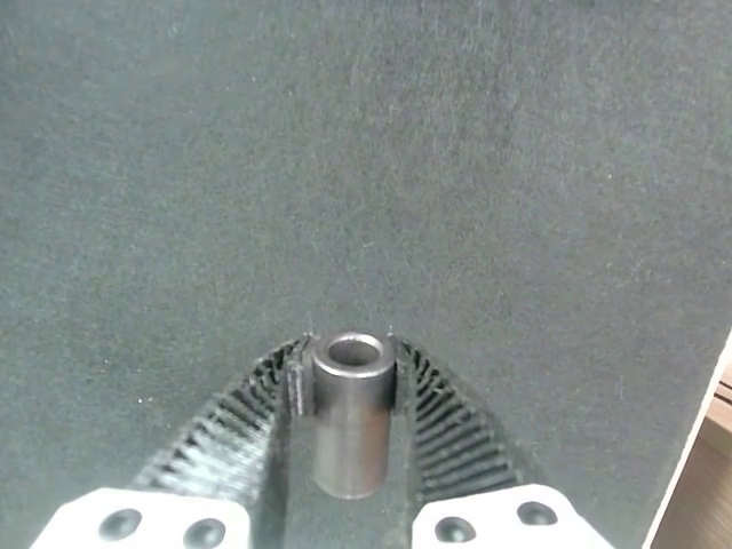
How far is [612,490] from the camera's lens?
18.8cm

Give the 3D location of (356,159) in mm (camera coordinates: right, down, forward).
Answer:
(-1, -38, 185)

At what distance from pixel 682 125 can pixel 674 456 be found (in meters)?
0.115

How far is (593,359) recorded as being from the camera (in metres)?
0.184

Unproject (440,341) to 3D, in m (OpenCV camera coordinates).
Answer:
(0.029, 0.027, 0.188)

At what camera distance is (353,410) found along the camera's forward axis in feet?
0.388

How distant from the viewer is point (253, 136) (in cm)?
18.8

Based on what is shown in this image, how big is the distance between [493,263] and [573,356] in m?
0.043

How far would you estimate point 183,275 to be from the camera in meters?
0.196

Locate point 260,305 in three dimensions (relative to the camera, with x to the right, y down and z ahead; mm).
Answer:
(-37, 14, 194)

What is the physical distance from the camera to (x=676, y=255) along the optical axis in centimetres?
17.8

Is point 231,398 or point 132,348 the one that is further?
point 132,348

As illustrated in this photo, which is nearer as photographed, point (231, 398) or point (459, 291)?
point (231, 398)

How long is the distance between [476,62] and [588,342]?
10.5 cm

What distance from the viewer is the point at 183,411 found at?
20.1 cm

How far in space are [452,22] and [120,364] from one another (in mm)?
175

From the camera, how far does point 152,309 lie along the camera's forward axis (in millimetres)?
199

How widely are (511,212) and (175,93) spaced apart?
0.128 meters

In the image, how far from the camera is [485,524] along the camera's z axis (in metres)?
0.073

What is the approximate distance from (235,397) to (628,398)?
0.145 metres

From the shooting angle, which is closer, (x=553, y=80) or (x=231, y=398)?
(x=231, y=398)
